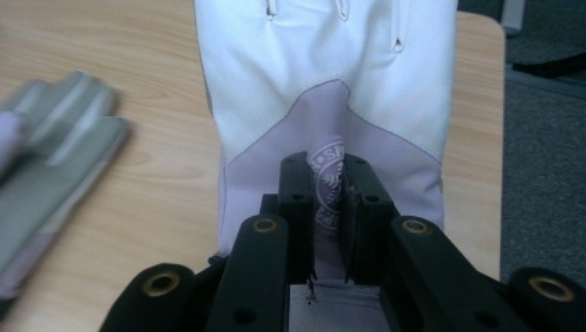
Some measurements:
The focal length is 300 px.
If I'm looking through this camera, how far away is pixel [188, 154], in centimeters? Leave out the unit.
25.1
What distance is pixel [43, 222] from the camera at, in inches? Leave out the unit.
8.2
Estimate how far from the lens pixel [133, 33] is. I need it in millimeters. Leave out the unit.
321
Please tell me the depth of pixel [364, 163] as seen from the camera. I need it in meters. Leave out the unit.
0.093
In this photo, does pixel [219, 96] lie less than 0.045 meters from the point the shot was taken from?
Nope.
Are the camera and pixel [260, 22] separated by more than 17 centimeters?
Nope.
